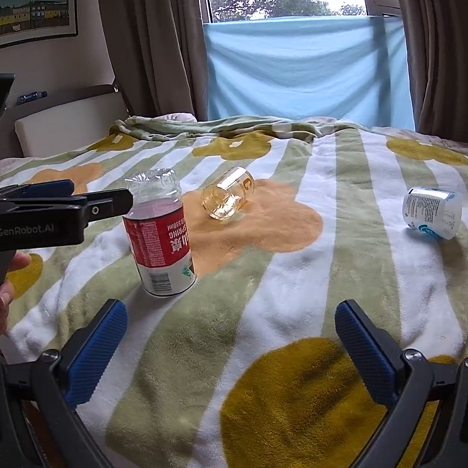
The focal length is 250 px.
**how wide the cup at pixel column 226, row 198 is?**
Looks like 54 mm.

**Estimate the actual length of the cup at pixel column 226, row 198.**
close to 88 mm

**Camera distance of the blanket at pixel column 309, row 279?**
The camera is 216 mm from the blanket at pixel column 309, row 279.

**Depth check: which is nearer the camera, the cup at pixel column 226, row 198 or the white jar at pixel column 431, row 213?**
Closer: the white jar

